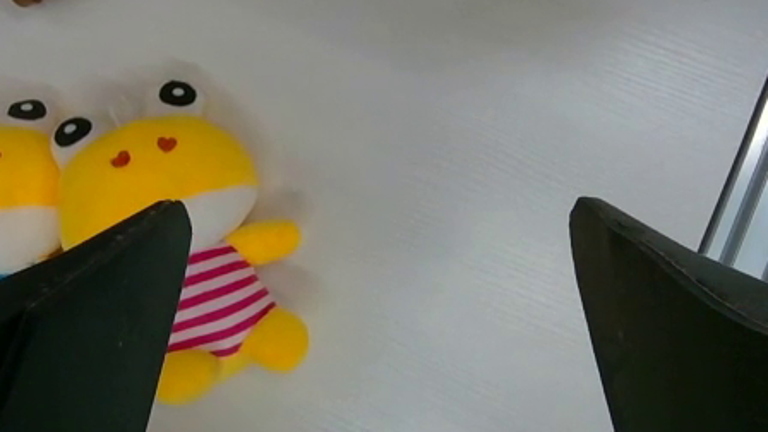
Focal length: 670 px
Question: Which half of the picture (right or left) would you mask so that the part of the pink-striped shirt at (220, 299) stays visible?
Answer: Right

Question: If the image were rotated a full 360 degrees, which side would the pink-striped shirt at (220, 299) be on, right or left?
Answer: Left

